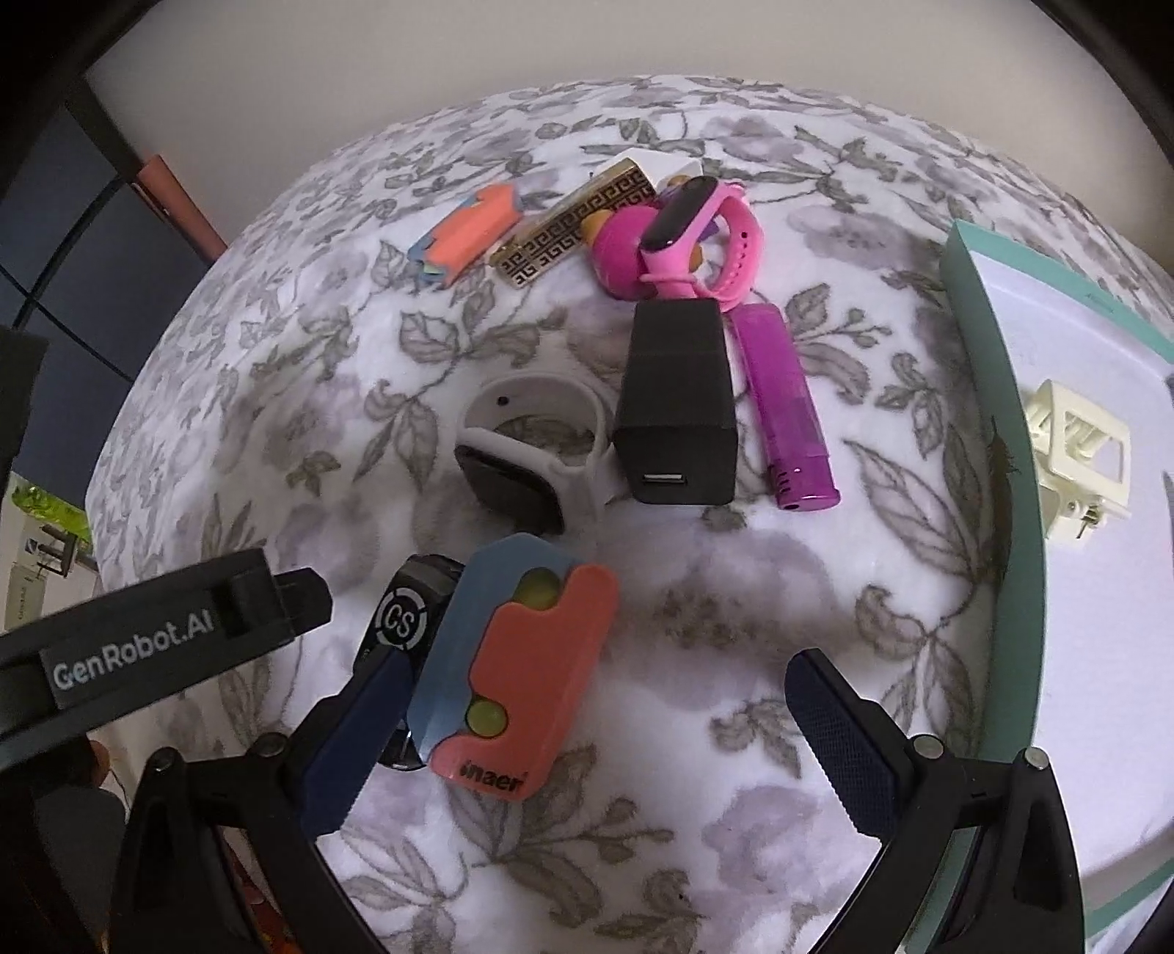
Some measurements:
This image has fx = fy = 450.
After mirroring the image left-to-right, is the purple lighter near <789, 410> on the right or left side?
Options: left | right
left

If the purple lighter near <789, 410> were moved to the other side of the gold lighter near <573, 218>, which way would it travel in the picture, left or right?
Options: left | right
left

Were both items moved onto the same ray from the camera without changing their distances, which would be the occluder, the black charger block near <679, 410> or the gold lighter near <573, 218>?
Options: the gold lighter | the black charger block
the black charger block

